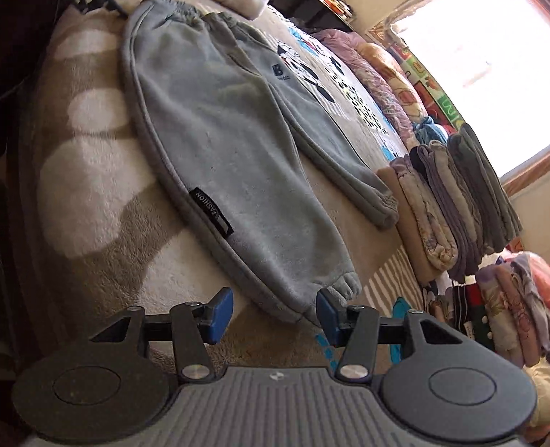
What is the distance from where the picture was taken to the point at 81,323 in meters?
0.108

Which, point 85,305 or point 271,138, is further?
point 271,138

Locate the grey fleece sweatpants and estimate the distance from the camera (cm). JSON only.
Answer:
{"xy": [220, 146], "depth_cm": 23.4}

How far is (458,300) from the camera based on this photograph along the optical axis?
1.330 feet

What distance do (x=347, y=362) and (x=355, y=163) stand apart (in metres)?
0.430

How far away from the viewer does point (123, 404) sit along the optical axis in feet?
0.130

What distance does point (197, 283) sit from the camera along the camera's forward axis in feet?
0.555

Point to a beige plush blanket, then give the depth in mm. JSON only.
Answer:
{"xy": [98, 204], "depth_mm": 144}

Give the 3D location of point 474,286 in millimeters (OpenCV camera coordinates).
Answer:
(371, 113, 387)

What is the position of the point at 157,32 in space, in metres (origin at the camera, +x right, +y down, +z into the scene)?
(-0.137, -0.225, 0.234)

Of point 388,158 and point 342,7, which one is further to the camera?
point 342,7

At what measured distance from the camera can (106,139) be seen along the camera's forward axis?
0.167 metres

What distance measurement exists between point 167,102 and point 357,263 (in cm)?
27.1

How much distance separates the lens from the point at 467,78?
1.287m

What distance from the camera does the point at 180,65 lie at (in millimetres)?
241

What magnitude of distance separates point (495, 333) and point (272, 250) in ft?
1.445

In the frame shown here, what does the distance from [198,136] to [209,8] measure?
0.423 meters

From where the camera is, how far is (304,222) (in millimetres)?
254

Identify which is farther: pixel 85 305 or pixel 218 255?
pixel 218 255
